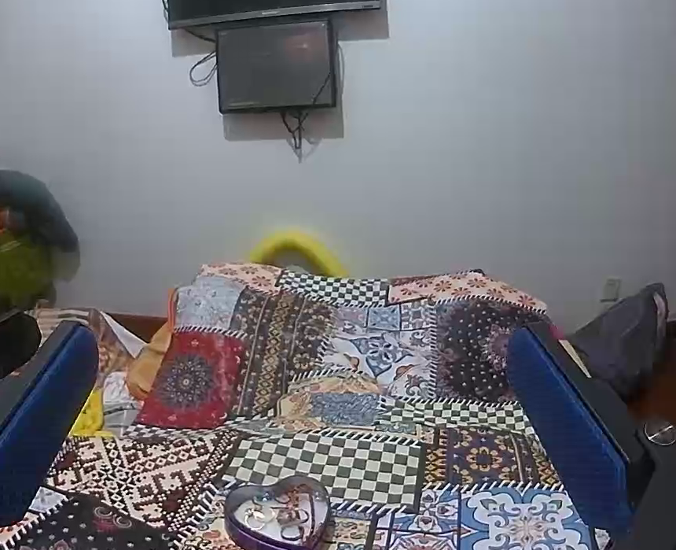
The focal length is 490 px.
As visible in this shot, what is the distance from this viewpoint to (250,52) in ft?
4.645

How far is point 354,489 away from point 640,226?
160.3cm

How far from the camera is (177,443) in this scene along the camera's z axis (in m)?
0.535

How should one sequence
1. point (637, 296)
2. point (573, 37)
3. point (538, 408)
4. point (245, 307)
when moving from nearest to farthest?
point (538, 408) → point (245, 307) → point (573, 37) → point (637, 296)

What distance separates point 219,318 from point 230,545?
1.736ft

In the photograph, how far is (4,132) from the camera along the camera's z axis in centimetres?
164.3

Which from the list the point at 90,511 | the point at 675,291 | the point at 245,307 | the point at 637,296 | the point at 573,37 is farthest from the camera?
the point at 675,291

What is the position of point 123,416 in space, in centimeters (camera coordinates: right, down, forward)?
(-37.4, 26.6, 78.6)

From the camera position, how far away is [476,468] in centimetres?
50.9

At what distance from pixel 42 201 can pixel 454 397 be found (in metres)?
1.590

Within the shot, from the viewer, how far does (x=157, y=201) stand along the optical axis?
1.694 meters

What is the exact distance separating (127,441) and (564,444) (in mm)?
549

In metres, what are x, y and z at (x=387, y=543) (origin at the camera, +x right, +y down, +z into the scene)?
(0.050, 0.256, 0.410)

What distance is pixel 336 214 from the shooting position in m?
1.654

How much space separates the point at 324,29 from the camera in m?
1.376

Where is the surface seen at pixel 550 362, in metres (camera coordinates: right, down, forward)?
(0.052, 0.023, 0.111)

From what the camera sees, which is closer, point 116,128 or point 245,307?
point 245,307

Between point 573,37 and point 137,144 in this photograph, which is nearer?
point 573,37

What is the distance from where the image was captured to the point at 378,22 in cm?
141.6

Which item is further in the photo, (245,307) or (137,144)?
(137,144)

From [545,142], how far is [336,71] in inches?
29.53

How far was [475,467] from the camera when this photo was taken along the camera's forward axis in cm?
51.1

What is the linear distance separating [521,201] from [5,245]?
1.849m
